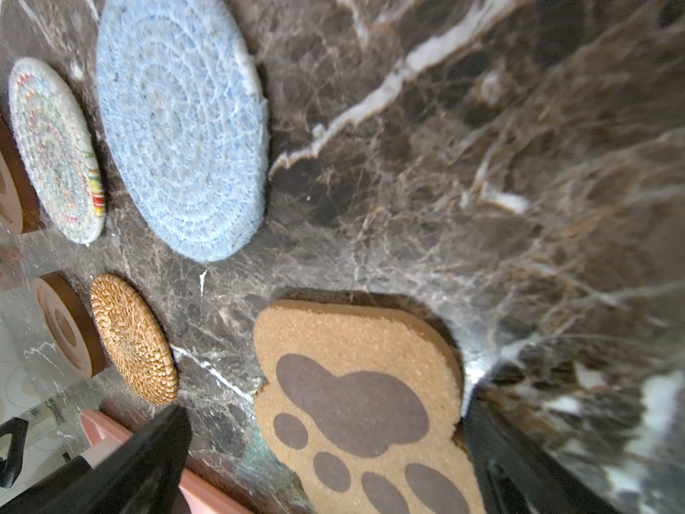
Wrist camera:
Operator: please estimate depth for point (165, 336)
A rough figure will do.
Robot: 0.19 metres.
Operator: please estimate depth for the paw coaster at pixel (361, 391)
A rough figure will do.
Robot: 0.11 metres.
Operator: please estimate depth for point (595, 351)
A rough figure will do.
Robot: 0.08 metres.
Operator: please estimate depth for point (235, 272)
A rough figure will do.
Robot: 0.14 metres.
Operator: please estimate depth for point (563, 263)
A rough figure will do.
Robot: 0.07 metres.
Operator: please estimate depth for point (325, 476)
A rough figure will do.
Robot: 0.14 metres.
